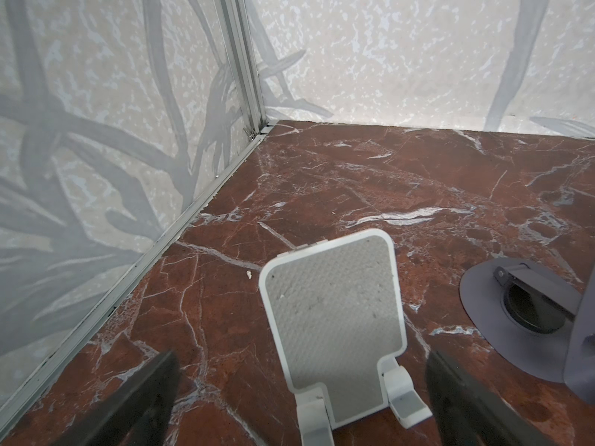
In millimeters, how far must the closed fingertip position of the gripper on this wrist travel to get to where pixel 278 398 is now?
84

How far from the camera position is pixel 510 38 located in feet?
0.996

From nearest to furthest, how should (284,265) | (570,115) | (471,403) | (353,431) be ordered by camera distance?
(471,403) < (284,265) < (353,431) < (570,115)

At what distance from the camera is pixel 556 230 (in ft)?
0.708

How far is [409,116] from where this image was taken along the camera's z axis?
1.311ft

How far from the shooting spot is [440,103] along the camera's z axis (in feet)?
1.225

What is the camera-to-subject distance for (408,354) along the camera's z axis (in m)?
0.165

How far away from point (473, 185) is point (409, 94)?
0.610ft

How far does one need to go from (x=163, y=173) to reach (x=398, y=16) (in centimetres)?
37.1

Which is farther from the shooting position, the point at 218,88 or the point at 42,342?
the point at 218,88

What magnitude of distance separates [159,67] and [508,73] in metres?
0.449

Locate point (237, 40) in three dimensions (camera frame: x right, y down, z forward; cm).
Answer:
(-9.4, -26.7, 39.3)

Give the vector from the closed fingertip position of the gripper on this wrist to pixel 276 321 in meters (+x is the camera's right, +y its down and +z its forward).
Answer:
(-0.011, -0.008, 0.021)

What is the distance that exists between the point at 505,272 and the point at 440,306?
0.169ft

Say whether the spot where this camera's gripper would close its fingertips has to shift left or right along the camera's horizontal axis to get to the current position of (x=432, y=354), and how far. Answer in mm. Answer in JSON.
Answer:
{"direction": "right", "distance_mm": 48}

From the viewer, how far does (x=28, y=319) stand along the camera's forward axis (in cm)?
23.2

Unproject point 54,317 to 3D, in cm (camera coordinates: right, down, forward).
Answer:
(-23.8, 8.7, 25.0)

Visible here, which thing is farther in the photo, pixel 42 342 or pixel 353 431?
pixel 42 342

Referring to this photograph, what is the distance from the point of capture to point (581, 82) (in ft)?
0.999

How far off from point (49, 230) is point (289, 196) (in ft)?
0.759

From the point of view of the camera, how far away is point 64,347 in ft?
0.795

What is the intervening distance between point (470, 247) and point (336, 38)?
331 mm

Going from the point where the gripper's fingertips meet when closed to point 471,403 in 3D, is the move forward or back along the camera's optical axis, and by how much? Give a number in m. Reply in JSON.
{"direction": "back", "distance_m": 0.025}

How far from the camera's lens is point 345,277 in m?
0.117

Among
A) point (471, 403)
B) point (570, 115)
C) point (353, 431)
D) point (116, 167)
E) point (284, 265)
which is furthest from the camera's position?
point (570, 115)

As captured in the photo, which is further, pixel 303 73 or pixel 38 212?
pixel 303 73

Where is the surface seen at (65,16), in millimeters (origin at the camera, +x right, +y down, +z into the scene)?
(-205, -170, 224)
